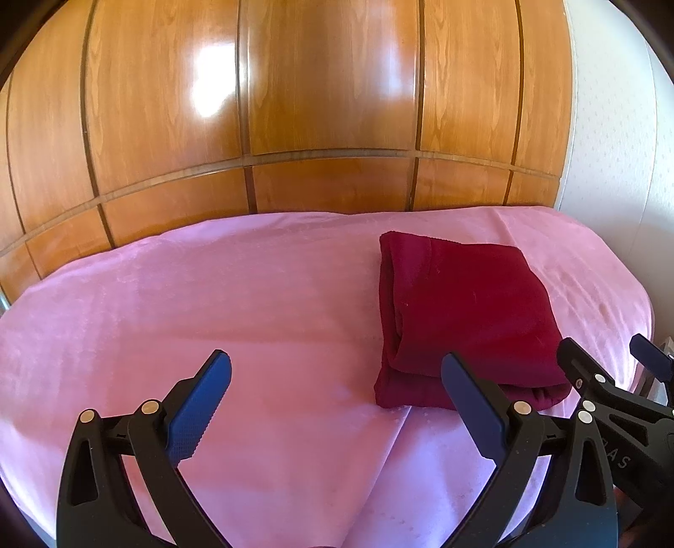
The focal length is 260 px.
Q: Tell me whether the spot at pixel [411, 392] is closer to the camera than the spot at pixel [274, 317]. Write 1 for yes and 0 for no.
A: 1
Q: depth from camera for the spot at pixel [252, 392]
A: about 8.7 inches
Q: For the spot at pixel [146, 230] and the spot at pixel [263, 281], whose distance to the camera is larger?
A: the spot at pixel [146, 230]
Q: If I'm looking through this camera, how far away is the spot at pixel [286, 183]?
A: about 20.5 inches
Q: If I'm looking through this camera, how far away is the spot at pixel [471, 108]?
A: about 19.0 inches
